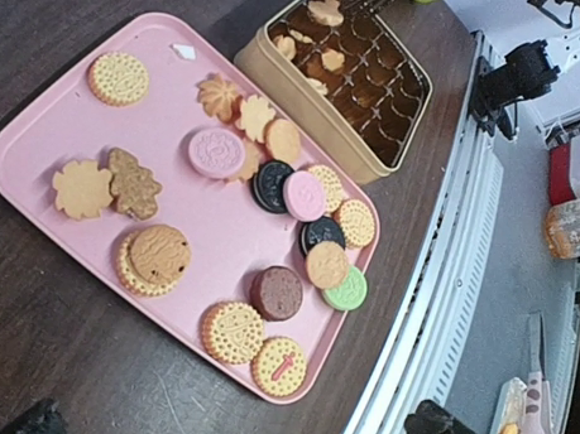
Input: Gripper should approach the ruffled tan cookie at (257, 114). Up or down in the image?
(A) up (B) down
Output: A
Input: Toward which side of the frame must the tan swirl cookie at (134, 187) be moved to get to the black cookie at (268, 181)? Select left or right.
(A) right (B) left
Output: A
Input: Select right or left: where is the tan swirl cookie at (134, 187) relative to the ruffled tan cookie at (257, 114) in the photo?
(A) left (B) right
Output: A
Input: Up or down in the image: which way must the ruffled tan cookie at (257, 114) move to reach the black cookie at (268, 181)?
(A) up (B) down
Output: B
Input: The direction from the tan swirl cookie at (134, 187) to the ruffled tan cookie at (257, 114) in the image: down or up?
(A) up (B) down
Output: A
